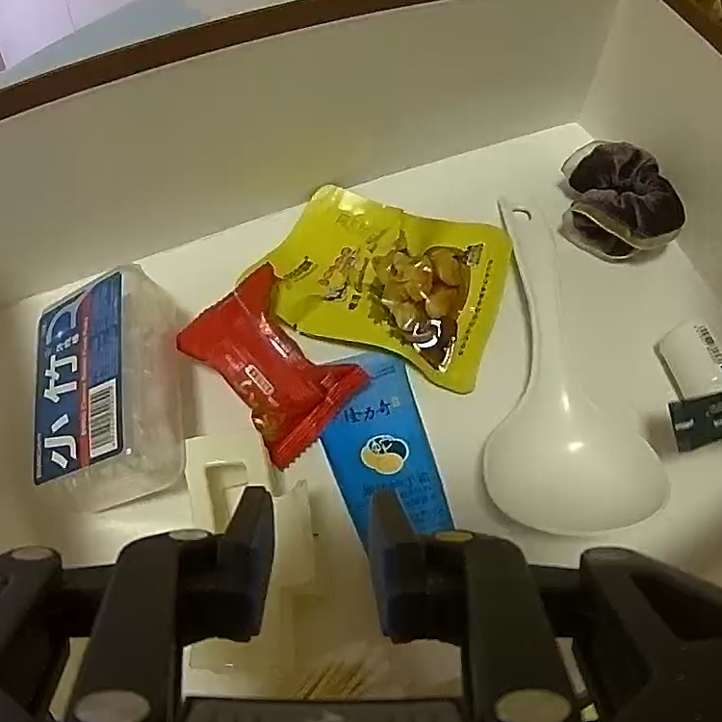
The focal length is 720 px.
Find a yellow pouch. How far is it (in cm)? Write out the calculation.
Position in the image: (369, 274)
Edge pixels: (277, 246), (495, 315)
Size in the image = √((495 − 277)² + (315 − 246)²) = 229 px
Physical size ≈ 10.4 cm
Depth = focal length × physical size / size in the image = 720 × 10.4 / 229 = 32.7 cm
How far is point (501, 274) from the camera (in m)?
0.310
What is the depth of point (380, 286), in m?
0.306
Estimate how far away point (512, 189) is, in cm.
35.6
